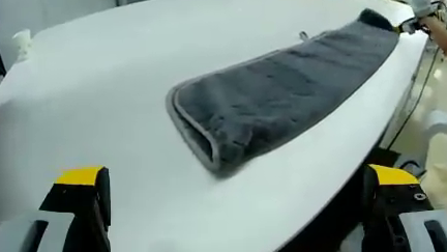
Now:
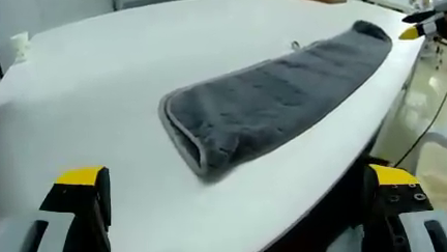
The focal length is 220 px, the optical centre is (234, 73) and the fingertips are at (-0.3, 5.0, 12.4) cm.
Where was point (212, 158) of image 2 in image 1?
[225, 151]
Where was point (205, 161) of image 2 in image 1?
[217, 155]
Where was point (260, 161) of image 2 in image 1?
[274, 153]
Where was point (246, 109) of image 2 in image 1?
[258, 100]
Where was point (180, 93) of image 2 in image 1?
[188, 85]
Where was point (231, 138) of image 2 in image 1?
[244, 130]
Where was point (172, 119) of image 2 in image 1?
[180, 112]
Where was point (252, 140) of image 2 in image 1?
[266, 132]
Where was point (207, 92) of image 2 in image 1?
[217, 83]
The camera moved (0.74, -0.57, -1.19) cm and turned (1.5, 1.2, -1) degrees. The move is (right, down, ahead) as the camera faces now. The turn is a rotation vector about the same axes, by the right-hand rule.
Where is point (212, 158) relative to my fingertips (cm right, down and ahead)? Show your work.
Match in image 1: (225, 151)
Lens distortion: small
Without the rotation = (225, 151) rotated by (-1.5, -1.2, 1) degrees = (219, 157)
Disparity in x = 219 - 212 = 7 px, too small to triangulate
Estimated depth: about 19.8 cm
Right of the camera: about -2.1 cm
Down from the camera: about 8.1 cm
Offset = (right, down, depth) - fingertips = (-2.1, 8.1, 19.8) - (-0.3, 5.0, 12.4) = (-1.8, 3.1, 7.4) cm
Between the fingers? no
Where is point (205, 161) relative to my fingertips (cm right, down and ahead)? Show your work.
Match in image 1: (217, 155)
Lens distortion: small
Without the rotation = (217, 155) rotated by (-1.5, -1.2, 1) degrees = (211, 161)
Disparity in x = 211 - 205 = 6 px, too small to triangulate
Estimated depth: about 19.7 cm
Right of the camera: about -2.8 cm
Down from the camera: about 8.4 cm
Offset = (right, down, depth) - fingertips = (-2.8, 8.4, 19.7) - (-0.3, 5.0, 12.4) = (-2.5, 3.4, 7.3) cm
Between the fingers? no
